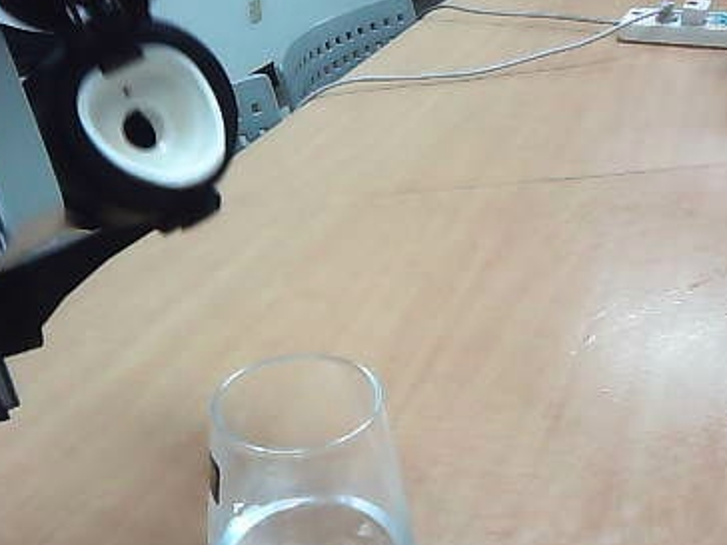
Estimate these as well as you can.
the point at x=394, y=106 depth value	1.321 m
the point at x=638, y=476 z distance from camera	0.598 m
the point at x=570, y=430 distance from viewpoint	0.644 m
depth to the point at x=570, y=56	1.493 m
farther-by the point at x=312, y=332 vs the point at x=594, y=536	0.228 m
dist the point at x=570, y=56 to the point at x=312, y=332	0.902 m
